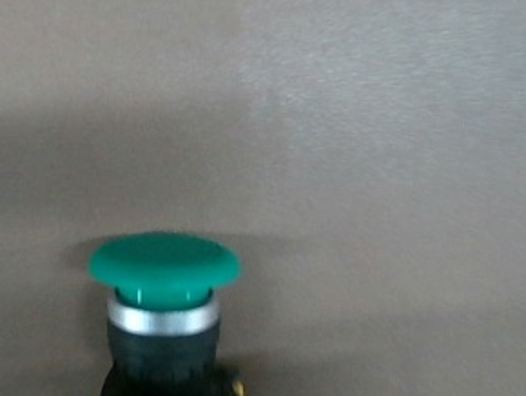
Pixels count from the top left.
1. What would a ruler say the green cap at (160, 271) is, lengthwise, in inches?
Around 1.5 in long.
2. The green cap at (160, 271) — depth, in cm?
The camera is 18.2 cm from the green cap at (160, 271).
